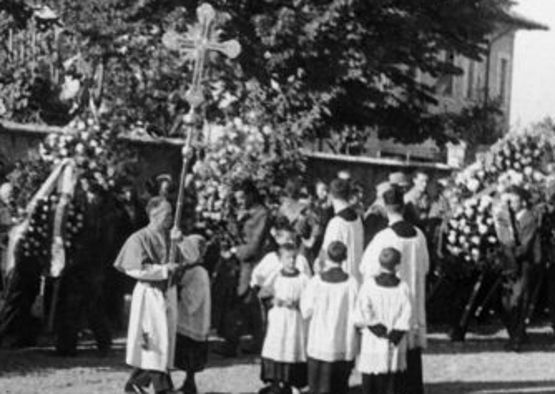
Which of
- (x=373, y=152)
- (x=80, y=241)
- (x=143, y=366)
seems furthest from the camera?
(x=373, y=152)

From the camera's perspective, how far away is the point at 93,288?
16.8 m

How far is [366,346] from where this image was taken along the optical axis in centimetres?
1335

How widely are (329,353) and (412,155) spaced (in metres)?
40.3

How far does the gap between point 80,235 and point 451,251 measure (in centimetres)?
524

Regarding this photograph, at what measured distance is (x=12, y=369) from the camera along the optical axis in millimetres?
15361

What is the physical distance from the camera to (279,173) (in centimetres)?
1804

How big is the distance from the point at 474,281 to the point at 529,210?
4.09 ft

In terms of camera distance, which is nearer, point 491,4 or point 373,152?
point 491,4

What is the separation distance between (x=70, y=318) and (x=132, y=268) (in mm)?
3115

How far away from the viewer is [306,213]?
1662 centimetres

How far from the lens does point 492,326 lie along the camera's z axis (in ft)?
74.5

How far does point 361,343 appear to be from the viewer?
536 inches

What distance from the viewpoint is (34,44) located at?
107 feet

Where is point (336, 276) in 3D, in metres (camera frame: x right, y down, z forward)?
(0.48, 0.65, 13.97)

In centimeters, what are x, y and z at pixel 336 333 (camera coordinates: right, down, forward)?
(47, 109, 1375)

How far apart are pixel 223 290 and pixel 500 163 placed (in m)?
3.58

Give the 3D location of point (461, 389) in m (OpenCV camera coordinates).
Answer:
(1.71, 1.80, 16.14)

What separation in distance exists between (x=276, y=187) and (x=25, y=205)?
2.70 metres

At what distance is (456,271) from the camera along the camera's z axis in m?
20.8

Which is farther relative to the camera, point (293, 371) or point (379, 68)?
point (379, 68)

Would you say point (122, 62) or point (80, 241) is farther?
point (122, 62)

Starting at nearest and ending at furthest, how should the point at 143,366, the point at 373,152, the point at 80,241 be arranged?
the point at 143,366, the point at 80,241, the point at 373,152
